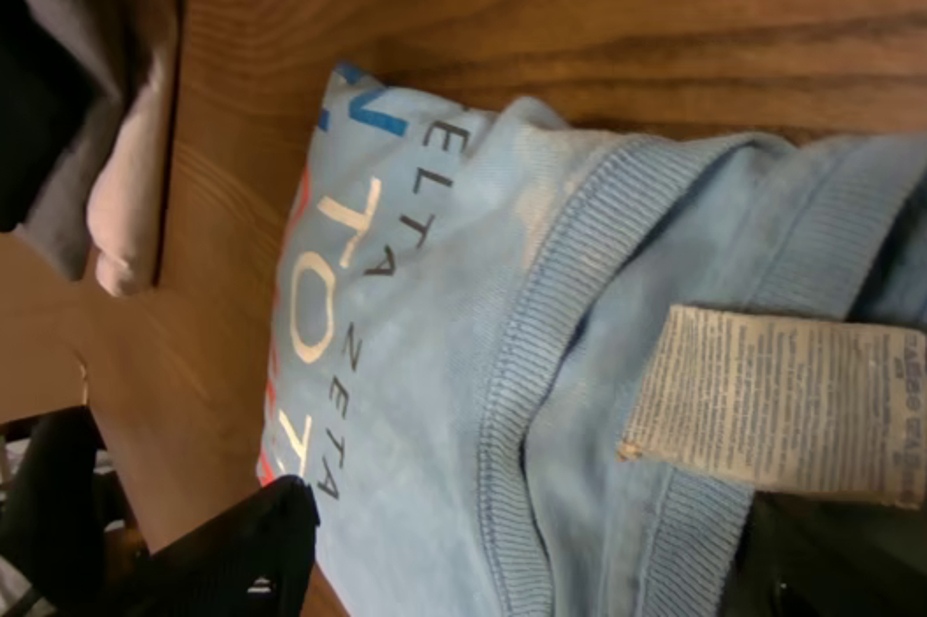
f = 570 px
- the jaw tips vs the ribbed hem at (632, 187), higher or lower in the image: lower
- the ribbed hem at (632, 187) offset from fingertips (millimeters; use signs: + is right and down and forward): 22, -43, 43
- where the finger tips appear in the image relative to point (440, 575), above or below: above
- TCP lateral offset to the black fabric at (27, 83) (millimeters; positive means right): -318
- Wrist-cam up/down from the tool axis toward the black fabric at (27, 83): up
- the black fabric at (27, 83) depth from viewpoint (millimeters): 359
